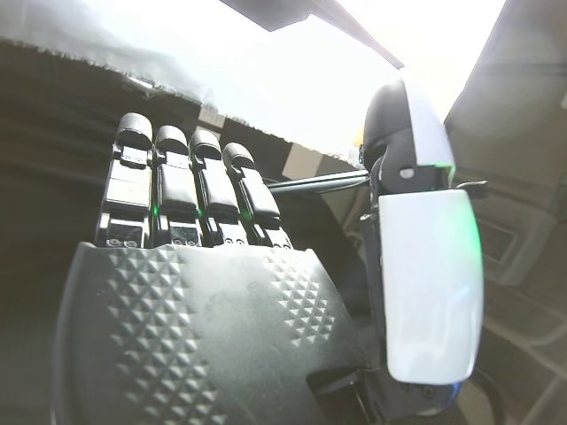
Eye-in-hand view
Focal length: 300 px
How far does the camera sit from the spot at [2, 289]? I need it in feet. Reply in plain English.
Answer: Measured from the camera, the spot at [2, 289] is 1.3 feet away.
From the camera's point of view, is the spot at [53, 182] more than 0.9 feet away? Reply YES or NO.
Answer: YES.
whats closer to the camera the spot at [552, 190] or the spot at [519, 314]
Reply in plain English.
Answer: In the depth comparison of the spot at [552, 190] and the spot at [519, 314], the closer one is the spot at [552, 190].
Of the spot at [492, 217] and the spot at [142, 39], is the latter farther from the camera? Reply YES or NO.
Answer: NO.
How far is the spot at [537, 262] from me, looking through this camera? I need it in feet. Reply in plain English.
Answer: The estimated depth of the spot at [537, 262] from the camera is 6.2 feet.
Work out how far the spot at [519, 314] is from the spot at [2, 289]. I need it in feet. Reply in plain English.
Answer: From the spot at [519, 314] to the spot at [2, 289] it is 8.3 feet.
